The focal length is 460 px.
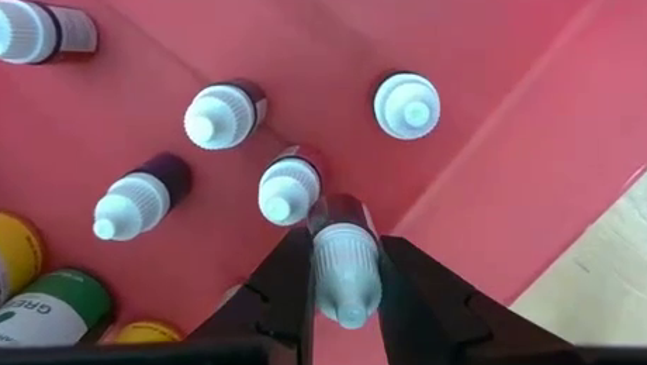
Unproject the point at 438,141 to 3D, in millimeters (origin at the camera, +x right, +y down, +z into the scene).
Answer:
(40, -14, 160)

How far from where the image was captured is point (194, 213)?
0.170m

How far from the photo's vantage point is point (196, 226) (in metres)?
0.172

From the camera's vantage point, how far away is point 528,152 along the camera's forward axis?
0.525 feet

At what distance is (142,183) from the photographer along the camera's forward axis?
0.441ft

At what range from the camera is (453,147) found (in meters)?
0.160

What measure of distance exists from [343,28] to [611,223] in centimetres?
11.8

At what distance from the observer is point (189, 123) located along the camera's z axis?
117 mm

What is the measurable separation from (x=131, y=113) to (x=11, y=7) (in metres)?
0.051

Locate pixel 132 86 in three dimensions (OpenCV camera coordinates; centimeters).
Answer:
(-6.8, -3.4, 15.8)

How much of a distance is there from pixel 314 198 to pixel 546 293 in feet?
0.342

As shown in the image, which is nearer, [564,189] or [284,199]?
[284,199]

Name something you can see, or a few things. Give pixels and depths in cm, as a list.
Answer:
- standing bottle (287,188): 12.3 cm
- white cap (342,226): 10.4 cm
- tray (530,124): 15.7 cm

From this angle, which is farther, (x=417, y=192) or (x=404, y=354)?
(x=417, y=192)

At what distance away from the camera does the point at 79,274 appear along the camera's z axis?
0.172 metres

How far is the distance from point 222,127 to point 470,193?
9.4 centimetres

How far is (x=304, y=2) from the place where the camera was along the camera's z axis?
14.9cm

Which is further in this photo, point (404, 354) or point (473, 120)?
point (473, 120)
